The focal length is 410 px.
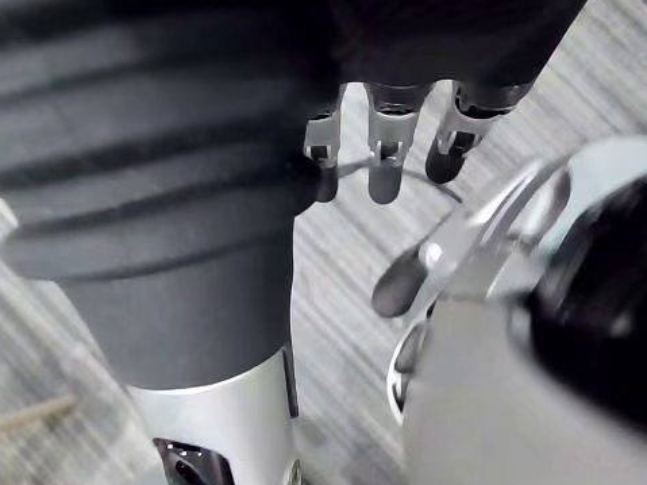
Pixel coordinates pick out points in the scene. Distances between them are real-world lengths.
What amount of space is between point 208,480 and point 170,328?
0.027 m

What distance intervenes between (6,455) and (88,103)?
103.9 cm

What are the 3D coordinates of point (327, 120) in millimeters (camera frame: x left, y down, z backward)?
(-2, -44, -154)

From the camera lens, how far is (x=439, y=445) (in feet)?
0.410

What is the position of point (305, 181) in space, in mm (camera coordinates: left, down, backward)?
(3, -9, -63)

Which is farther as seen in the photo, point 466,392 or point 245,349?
point 466,392

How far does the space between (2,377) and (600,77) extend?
109.7cm

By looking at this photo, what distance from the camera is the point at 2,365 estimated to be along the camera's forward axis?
2.508ft

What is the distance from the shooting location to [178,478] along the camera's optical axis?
62 mm

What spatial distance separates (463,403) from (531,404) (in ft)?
0.076

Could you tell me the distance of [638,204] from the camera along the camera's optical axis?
12.7 centimetres

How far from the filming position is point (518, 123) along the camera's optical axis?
556 mm

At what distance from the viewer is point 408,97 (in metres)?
0.134

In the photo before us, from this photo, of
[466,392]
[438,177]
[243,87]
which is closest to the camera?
[243,87]

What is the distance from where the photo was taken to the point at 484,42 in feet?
0.276

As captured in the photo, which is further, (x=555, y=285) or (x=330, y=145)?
(x=330, y=145)

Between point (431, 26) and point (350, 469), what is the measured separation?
65.7 centimetres

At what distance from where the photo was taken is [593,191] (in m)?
0.158

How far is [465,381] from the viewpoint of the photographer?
0.133m

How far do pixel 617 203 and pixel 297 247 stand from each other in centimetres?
51.8

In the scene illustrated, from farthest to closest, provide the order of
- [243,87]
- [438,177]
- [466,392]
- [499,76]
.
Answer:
[438,177] > [466,392] > [499,76] > [243,87]

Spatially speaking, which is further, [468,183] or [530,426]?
[468,183]

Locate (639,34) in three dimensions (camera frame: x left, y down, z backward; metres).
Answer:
(-0.378, -0.246, -0.523)
